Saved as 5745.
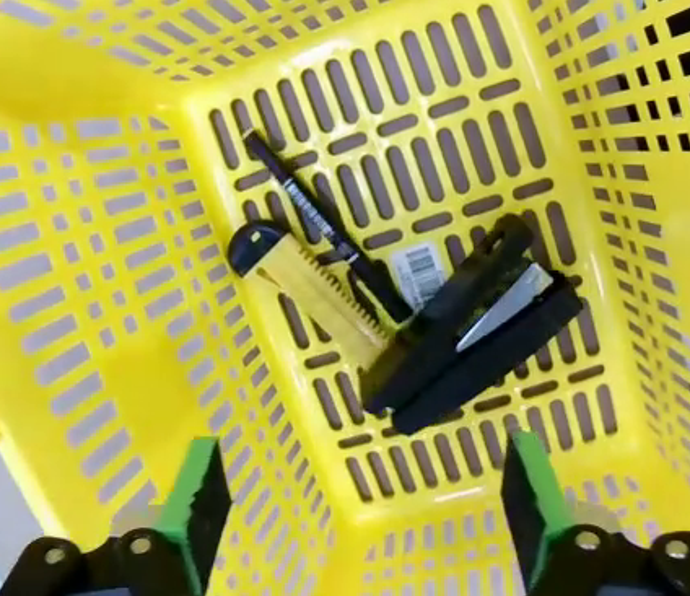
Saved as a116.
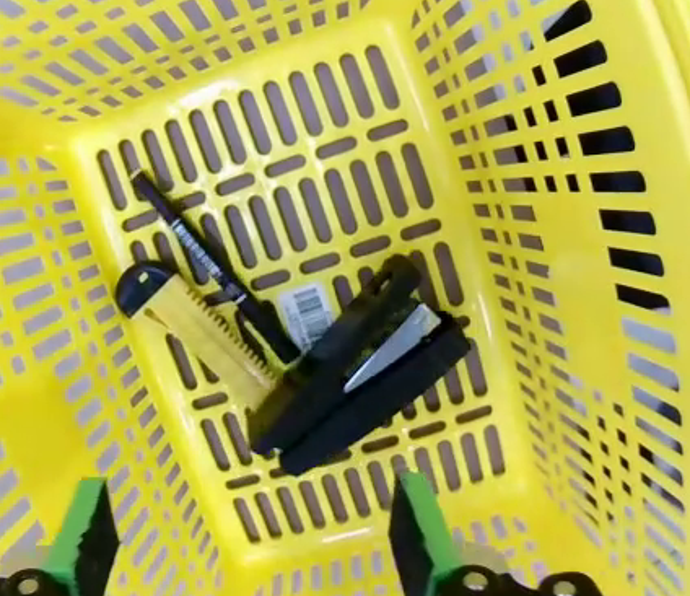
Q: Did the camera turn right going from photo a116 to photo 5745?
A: no
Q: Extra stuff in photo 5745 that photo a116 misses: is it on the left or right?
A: left
